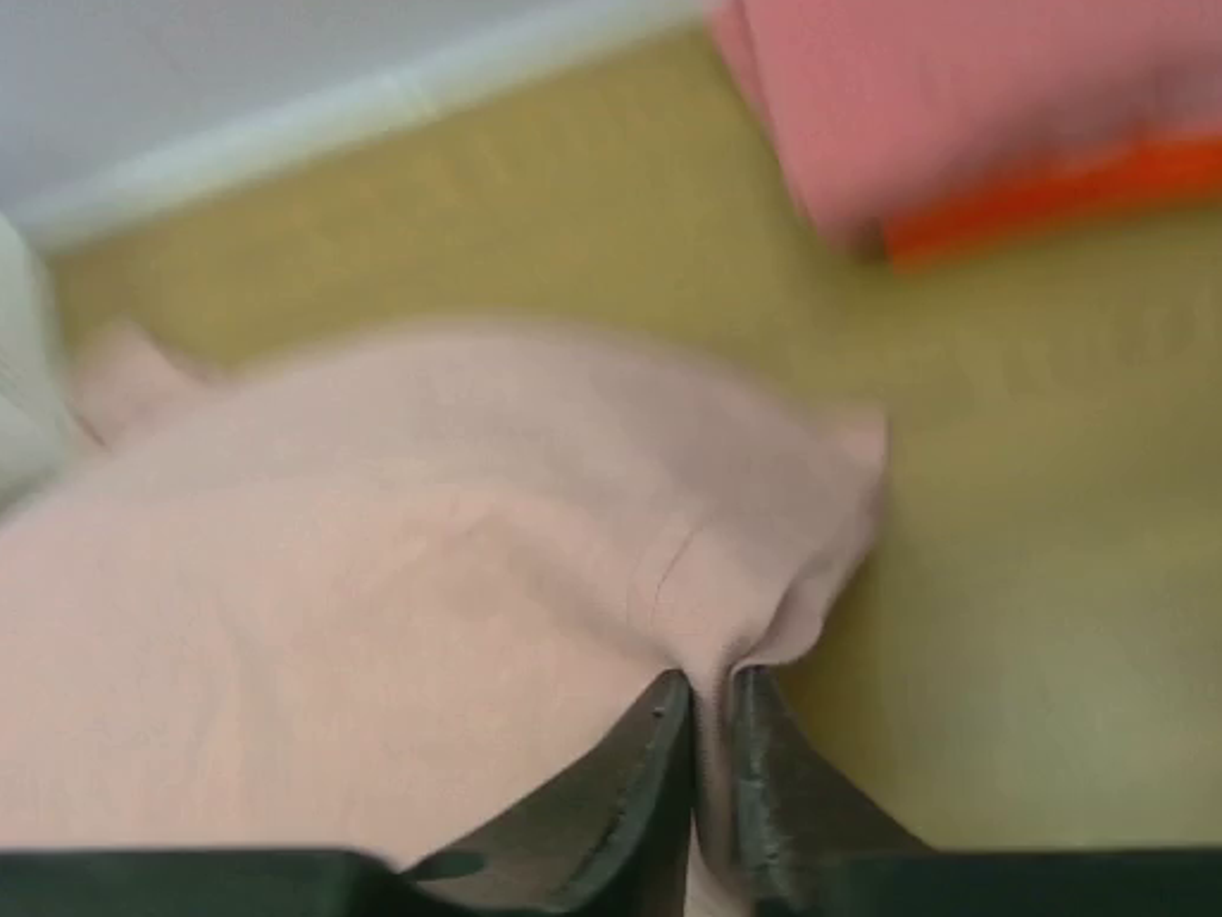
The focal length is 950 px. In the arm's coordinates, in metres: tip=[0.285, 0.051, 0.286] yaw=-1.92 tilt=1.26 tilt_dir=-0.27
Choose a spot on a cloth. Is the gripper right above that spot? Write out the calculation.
Cloth: pixel (892, 94)
Where the gripper would land: (902, 838)
Offset right in the image ≈ 0.027 m
Offset up in the image ≈ 0.318 m
Image right, in the arm's axes = (cos(yaw), sin(yaw)) = (cos(-1.92), sin(-1.92)) = (-0.342, -0.940)
Image up, in the arm's axes = (-sin(yaw), cos(yaw)) = (0.940, -0.342)
Move = offset right × image right + offset up × image up = 0.027 × (-0.342, -0.940) + 0.318 × (0.940, -0.342) = (0.290, -0.134) m
Target = tip + move = (0.285, 0.051) + (0.290, -0.134) = (0.575, -0.083) m
Distance to move = √(0.290² + (-0.134)²) = 0.319 m
Lined up (within 0.02 m)? 0.319 ≥ 0.02, so no
